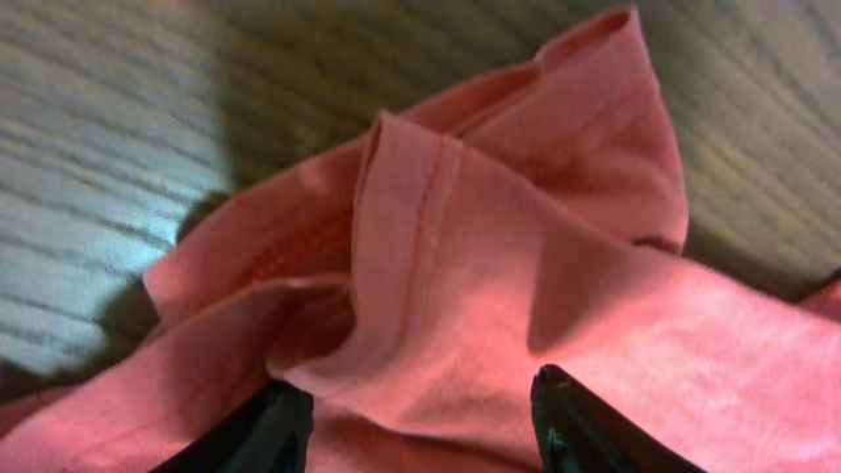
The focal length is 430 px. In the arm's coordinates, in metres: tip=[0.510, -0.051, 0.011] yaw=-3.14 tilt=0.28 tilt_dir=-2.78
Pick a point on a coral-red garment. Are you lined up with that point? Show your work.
Coral-red garment: pixel (444, 260)
Going straight down, the gripper lands at: (417, 381)
Gap right in the image ≈ 0.006 m
Gap up in the image ≈ 0.029 m
Image right, in the arm's axes = (cos(yaw), sin(yaw)) = (cos(-3.14), sin(-3.14)) = (-1.000, -0.002)
Image up, in the arm's axes = (-sin(yaw), cos(yaw)) = (0.002, -1.000)
Move = gap right × image right + gap up × image up = 0.006 × (-1.000, -0.002) + 0.029 × (0.002, -1.000) = (-0.006, -0.029) m
Goal = tip + move = (0.510, -0.051) + (-0.006, -0.029) = (0.504, -0.080) m
Distance to move = √((-0.006)² + (-0.029)²) = 0.030 m
Lined up (within 0.02 m)? 0.030 ≥ 0.02, so no
